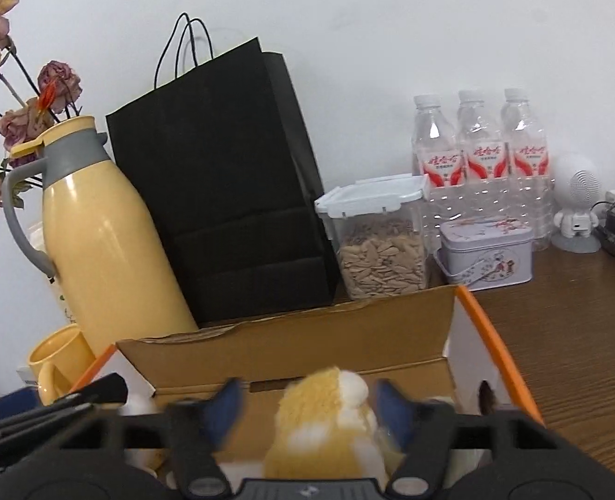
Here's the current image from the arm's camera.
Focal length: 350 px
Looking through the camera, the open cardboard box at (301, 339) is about 277 mm away.
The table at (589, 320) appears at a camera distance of 253 mm.
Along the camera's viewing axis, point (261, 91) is 348 mm out.
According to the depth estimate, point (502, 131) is 393 mm from the camera.
